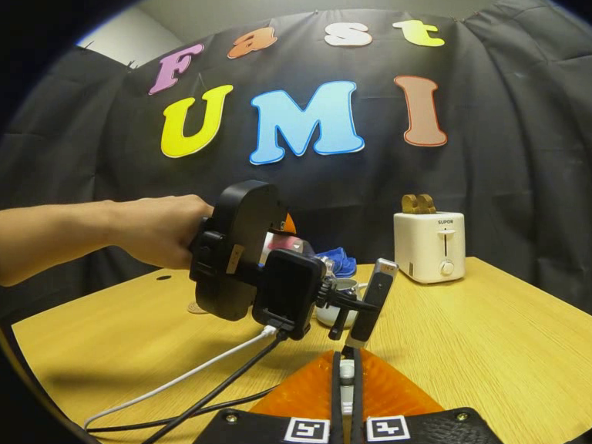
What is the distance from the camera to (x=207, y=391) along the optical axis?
0.188 metres

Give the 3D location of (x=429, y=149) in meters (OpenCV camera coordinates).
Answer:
(0.401, -0.268, 0.657)

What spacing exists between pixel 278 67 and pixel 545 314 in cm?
107.0

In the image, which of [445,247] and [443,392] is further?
[445,247]

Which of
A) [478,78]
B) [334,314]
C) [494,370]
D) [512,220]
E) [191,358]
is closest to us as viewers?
[494,370]

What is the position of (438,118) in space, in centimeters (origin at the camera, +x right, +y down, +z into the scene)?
(44.2, -40.6, 64.5)

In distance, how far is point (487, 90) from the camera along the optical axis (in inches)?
22.09

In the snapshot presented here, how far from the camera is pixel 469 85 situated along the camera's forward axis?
0.607 m

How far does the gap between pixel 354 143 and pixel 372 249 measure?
0.369m

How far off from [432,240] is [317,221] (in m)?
0.362

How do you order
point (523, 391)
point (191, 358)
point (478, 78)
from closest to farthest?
point (523, 391) < point (191, 358) < point (478, 78)

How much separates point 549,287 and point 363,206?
2.088 ft

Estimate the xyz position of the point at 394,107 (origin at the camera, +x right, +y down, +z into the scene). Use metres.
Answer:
(0.291, -0.430, 0.671)

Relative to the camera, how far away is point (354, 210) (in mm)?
706

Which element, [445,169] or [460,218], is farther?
[445,169]

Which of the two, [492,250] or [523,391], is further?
[492,250]

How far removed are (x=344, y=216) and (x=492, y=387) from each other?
2.057 feet

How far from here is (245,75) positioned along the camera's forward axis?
2.524 ft

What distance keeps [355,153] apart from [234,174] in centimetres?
38.4

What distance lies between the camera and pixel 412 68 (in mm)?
651

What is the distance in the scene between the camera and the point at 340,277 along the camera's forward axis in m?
0.594

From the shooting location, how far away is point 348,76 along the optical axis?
69.7 centimetres

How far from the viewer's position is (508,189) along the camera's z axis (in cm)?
53.8
